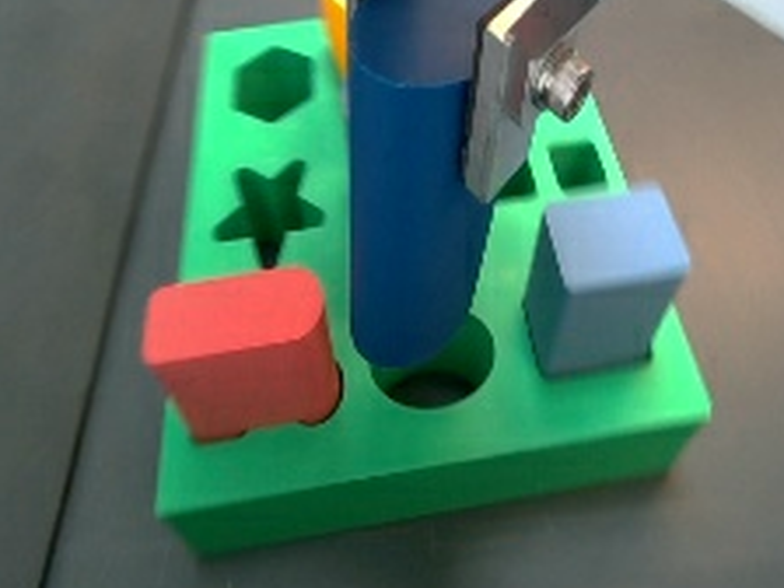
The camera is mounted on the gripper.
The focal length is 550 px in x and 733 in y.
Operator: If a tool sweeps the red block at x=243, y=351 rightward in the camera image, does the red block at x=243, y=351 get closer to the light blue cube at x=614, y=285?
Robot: yes
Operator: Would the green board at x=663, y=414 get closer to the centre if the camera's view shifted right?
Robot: yes
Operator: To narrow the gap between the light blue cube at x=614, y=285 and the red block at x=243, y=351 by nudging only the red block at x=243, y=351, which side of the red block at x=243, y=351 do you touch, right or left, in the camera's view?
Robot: left
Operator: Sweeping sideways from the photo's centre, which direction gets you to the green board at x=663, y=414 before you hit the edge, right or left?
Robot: right
